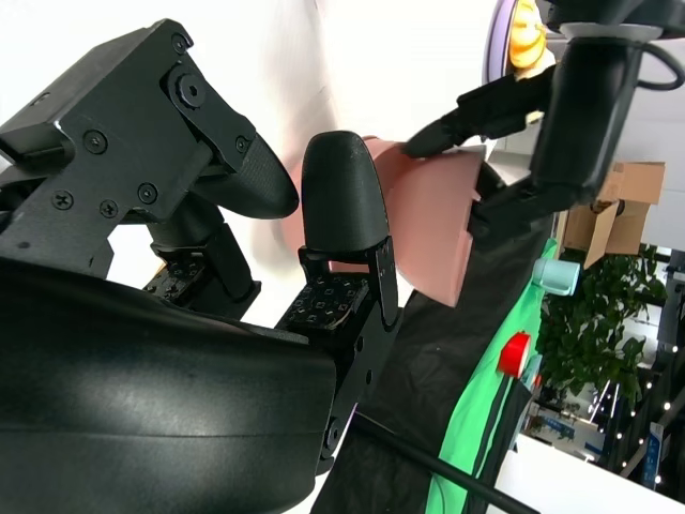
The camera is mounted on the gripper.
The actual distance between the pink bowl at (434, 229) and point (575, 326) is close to 3.55 m.
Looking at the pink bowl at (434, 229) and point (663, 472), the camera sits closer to the pink bowl at (434, 229).
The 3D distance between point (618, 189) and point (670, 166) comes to 0.31 m.
